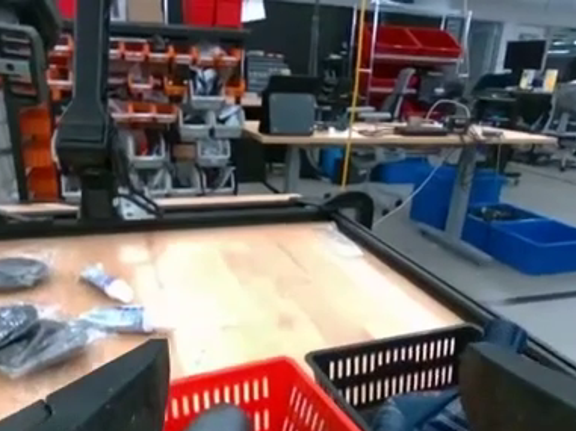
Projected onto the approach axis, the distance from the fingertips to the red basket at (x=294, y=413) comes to 0.17 metres.
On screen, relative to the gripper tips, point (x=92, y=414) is lower.
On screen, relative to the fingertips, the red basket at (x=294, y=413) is lower.
